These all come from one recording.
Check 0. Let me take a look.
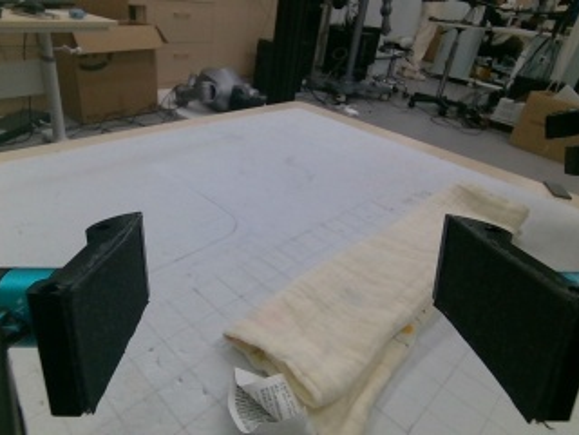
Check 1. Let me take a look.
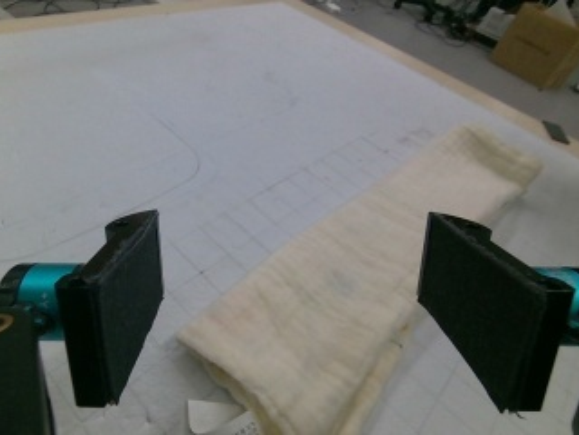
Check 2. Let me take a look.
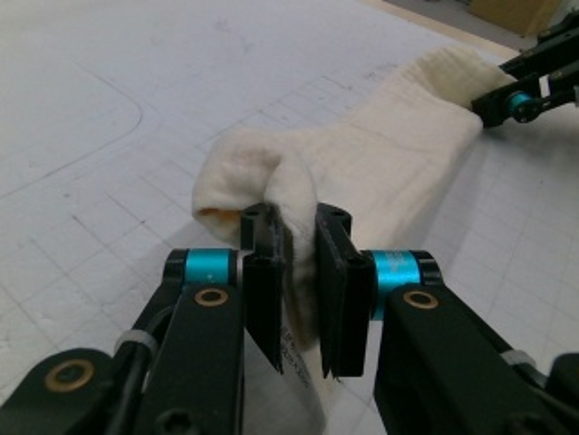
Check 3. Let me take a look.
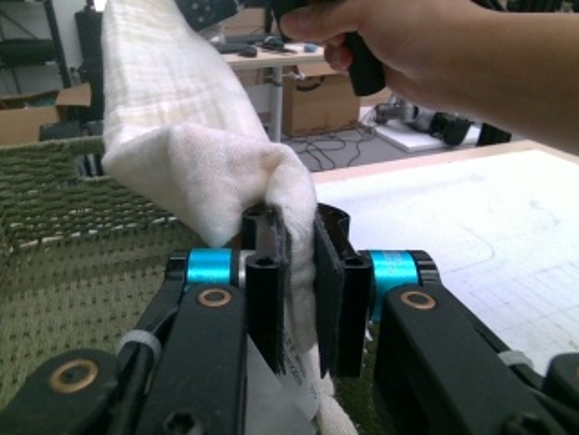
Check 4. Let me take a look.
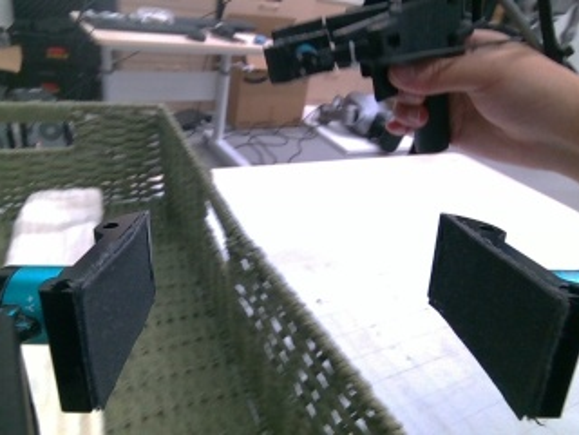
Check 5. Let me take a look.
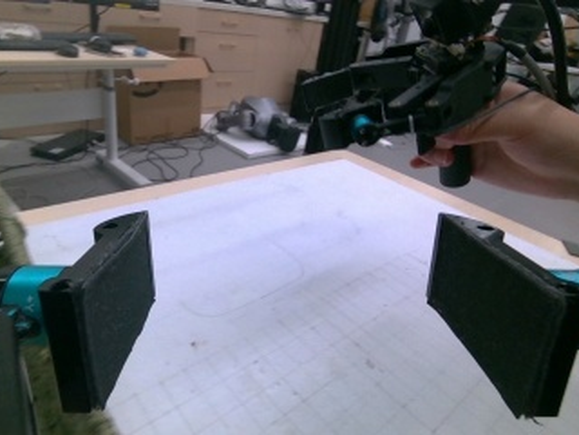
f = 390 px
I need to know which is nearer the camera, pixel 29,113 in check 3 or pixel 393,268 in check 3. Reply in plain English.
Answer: The nearer to the camera, of pixel 29,113 in check 3 and pixel 393,268 in check 3, is pixel 393,268 in check 3.
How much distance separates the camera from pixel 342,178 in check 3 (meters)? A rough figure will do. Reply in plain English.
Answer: Seen from the camera, pixel 342,178 in check 3 lies at a depth of 0.6 m.
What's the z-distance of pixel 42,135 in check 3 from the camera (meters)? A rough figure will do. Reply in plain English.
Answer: Looking through the camera, pixel 42,135 in check 3 is about 1.6 m away.
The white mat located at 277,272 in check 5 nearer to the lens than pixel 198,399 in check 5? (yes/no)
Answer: No.
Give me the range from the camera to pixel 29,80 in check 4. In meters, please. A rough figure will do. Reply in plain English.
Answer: The distance between the lens and pixel 29,80 in check 4 is 2.4 m.
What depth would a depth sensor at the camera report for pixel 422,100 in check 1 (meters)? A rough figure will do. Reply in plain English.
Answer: From the lens, pixel 422,100 in check 1 is about 0.4 m away.
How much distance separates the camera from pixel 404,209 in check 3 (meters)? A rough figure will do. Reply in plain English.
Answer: Pixel 404,209 in check 3 lies at roughly 0.5 m from the camera.
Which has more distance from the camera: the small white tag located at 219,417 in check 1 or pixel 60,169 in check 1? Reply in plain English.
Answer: From the camera's viewpoint, the farther of pixel 60,169 in check 1 and the small white tag located at 219,417 in check 1 is pixel 60,169 in check 1.
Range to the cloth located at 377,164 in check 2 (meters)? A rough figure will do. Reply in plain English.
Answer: The depth of the cloth located at 377,164 in check 2 is 0.2 m.
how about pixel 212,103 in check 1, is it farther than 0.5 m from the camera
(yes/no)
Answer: No.
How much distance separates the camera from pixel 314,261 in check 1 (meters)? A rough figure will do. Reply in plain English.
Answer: The distance from the camera to pixel 314,261 in check 1 is 0.2 m.
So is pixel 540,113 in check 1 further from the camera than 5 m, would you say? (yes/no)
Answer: No.
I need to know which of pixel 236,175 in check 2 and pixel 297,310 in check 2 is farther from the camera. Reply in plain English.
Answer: Measured from the camera, the farther of pixel 236,175 in check 2 and pixel 297,310 in check 2 is pixel 236,175 in check 2.
